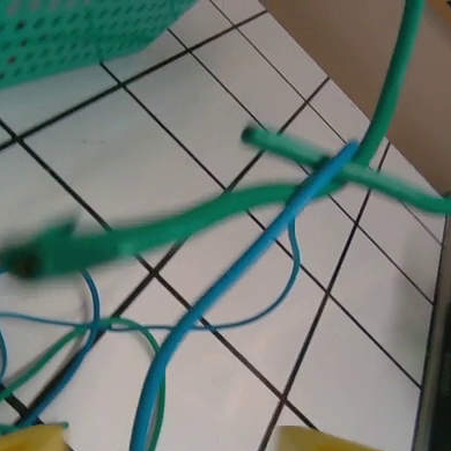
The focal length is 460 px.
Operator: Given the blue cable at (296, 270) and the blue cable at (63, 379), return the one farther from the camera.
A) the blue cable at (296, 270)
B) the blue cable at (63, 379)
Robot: A
